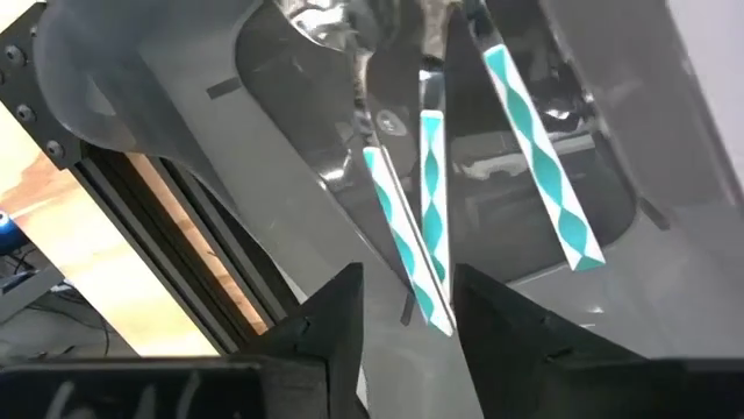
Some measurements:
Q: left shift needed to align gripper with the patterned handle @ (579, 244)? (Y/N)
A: N
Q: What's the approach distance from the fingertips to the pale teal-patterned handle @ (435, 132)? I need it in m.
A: 0.020
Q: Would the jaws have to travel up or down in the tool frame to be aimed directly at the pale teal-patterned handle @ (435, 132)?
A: up
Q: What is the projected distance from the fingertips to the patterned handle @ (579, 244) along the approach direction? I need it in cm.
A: 4.8
